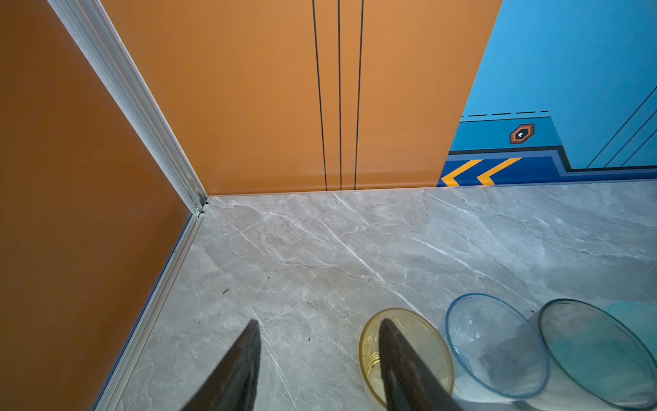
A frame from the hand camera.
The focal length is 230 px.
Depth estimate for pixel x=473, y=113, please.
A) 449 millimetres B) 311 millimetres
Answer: A
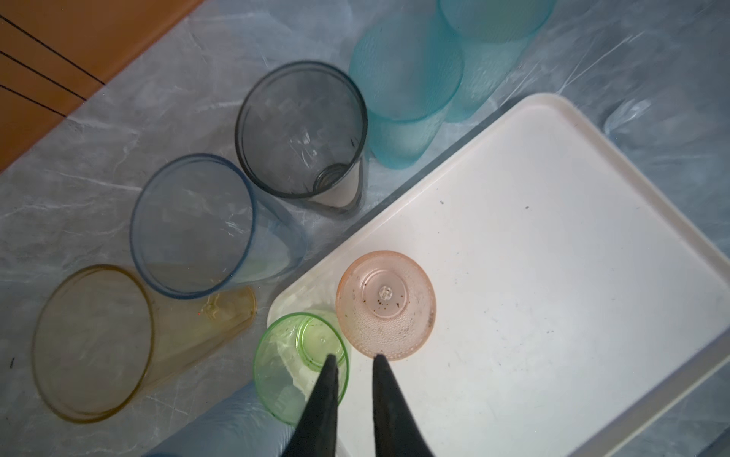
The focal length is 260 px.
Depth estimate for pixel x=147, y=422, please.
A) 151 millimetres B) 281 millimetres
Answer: B
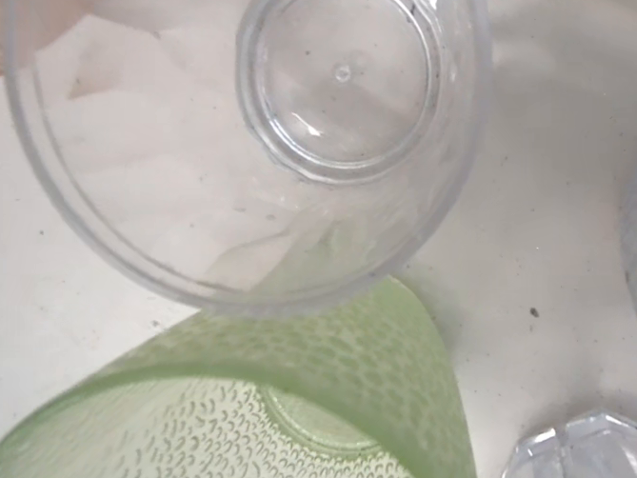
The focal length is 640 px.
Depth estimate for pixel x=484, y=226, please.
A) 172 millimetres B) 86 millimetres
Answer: A
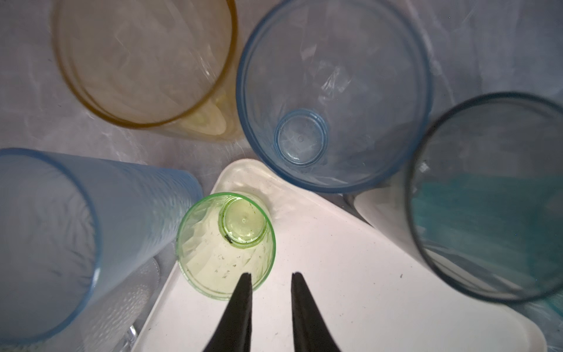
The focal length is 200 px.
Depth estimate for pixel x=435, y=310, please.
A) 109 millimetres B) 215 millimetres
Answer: B
